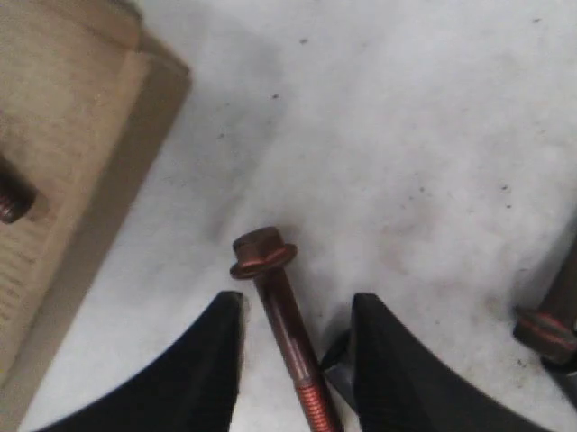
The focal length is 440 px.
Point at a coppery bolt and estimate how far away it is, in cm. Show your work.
Position in the image: (275, 288)
Edge pixels: (255, 230), (301, 407)
Size in the image = sqrt((301 - 255)^2 + (407 - 230)^2) = 183 px
True size: about 5.6 cm
Distance = focal length * true size / size in the image = 440 * 5.6 / 183 = 13.5 cm
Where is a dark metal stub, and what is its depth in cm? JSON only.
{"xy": [13, 199], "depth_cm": 13.3}
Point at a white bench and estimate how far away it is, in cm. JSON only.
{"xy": [406, 135], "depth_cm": 13.2}
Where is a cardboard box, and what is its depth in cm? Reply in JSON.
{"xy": [82, 135], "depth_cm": 13.4}
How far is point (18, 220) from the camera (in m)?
0.138
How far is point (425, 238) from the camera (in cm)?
13.5
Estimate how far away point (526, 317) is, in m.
0.126
